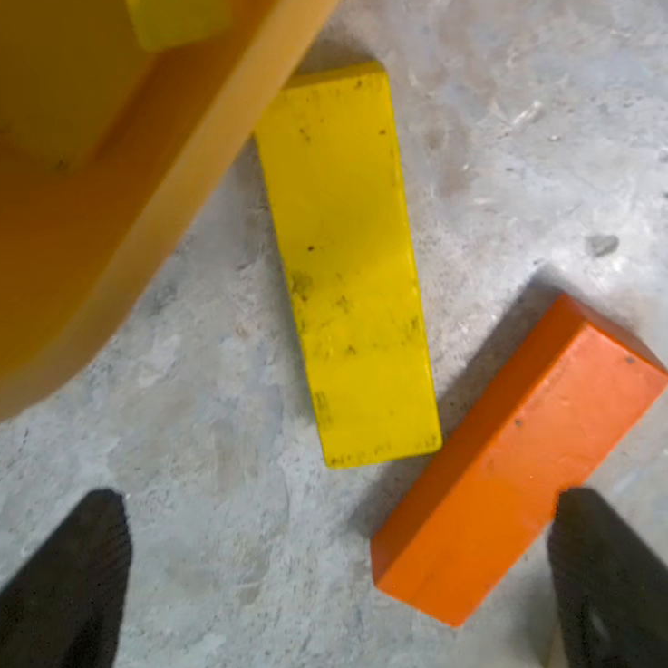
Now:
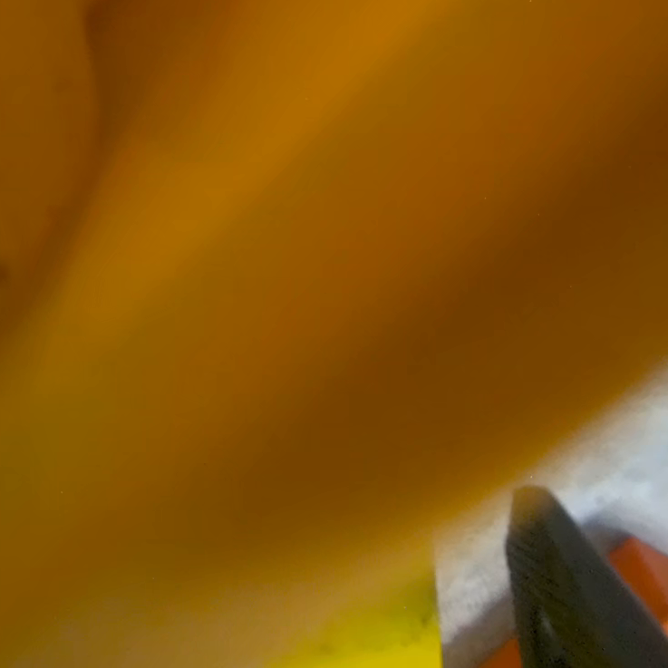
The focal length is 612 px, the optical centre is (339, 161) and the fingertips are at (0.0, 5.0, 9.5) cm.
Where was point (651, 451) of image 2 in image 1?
[565, 222]
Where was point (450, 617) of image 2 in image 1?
[442, 364]
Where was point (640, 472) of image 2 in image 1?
[560, 239]
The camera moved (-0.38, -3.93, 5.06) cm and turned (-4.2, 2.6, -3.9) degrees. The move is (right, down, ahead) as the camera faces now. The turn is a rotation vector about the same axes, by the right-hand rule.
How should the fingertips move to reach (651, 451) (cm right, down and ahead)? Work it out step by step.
Match in image 1: (565, 222)
Lens distortion: small
With the camera's turn undone = (565, 222) rotated by (4.2, -2.6, 3.9) degrees = (530, 190)
Shift in y = 190 - 451 = -261 px
Pixels from centre = 190 - 161 = 29 px
Depth = (focal length * move down - pixels from centre * move ahead) / shift = (612 * (-3.93) - 29 * 5.06) / (-261) = (-2405.16 - 146.74) / (-261) = -2551.9 / (-261) = 9.8 cm
Right of the camera ~ 5.0 cm
Down from the camera ~ 4.4 cm
Offset = (right, down, depth) - fingertips = (5.0, 4.4, 9.8) - (0.0, 5.0, 9.5) = (5.0, -0.6, 0.3) cm
Would closing now pinch that exact spot? no
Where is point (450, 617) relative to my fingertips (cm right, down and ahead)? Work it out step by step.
Match in image 1: (442, 364)
Lens distortion: small
With the camera's turn undone = (442, 364) rotated by (4.2, -2.6, 3.9) degrees = (400, 320)
Shift in y = 320 - 617 = -297 px
Pixels from centre = 320 - 161 = 159 px
Depth = (focal length * move down - pixels from centre * move ahead) / shift = (612 * (-3.93) - 159 * 5.06) / (-297) = (-2405.16 - 804.54) / (-297) = -3209.7 / (-297) = 10.8 cm
Right of the camera ~ 2.0 cm
Down from the camera ~ 7.5 cm
Offset = (right, down, depth) - fingertips = (2.0, 7.5, 10.8) - (0.0, 5.0, 9.5) = (2.0, 2.5, 1.3) cm
Would closing now pinch that exact spot? no
